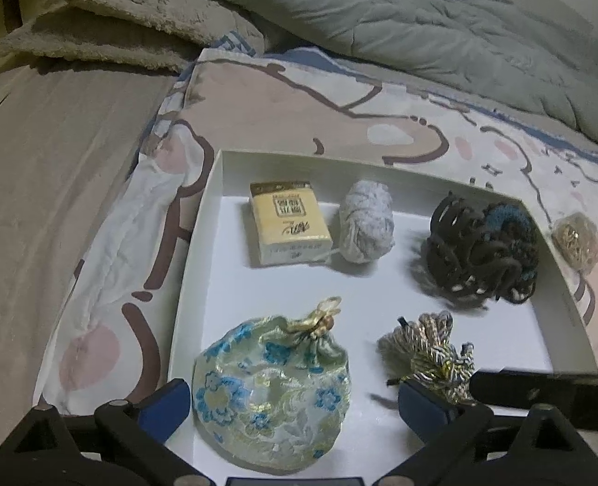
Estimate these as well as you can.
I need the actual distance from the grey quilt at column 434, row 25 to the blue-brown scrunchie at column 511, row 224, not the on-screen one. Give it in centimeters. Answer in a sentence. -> The direct distance between the grey quilt at column 434, row 25 and the blue-brown scrunchie at column 511, row 224 works out to 61.3 centimeters.
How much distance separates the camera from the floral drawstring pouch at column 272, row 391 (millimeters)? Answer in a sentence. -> Relative to the camera, the floral drawstring pouch at column 272, row 391 sits at a depth of 172 millimeters.
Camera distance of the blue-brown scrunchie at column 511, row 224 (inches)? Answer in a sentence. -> The blue-brown scrunchie at column 511, row 224 is at a depth of 11.0 inches.
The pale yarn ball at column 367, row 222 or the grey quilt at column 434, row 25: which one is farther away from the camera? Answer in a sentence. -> For the pale yarn ball at column 367, row 222 versus the grey quilt at column 434, row 25, the deeper object is the grey quilt.
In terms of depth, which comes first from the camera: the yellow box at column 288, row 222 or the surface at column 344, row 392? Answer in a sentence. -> For the yellow box at column 288, row 222 versus the surface at column 344, row 392, closer to the camera is the surface at column 344, row 392.
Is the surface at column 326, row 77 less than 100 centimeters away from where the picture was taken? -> yes
